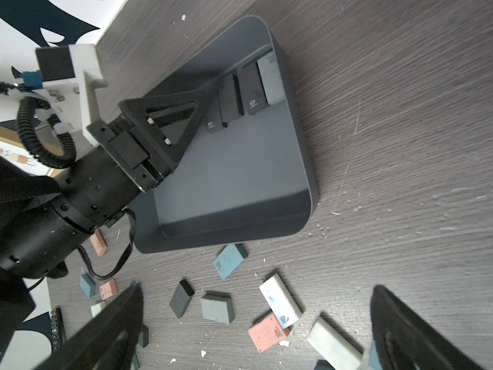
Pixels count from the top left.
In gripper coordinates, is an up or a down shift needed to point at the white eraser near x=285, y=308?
Down.
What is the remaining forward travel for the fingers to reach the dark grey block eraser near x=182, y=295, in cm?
15.4 centimeters.
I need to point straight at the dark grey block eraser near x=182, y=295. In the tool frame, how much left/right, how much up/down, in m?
0.112 meters left; 0.215 meters down.
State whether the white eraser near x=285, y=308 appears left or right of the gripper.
Right.
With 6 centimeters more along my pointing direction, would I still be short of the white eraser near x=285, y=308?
Yes.
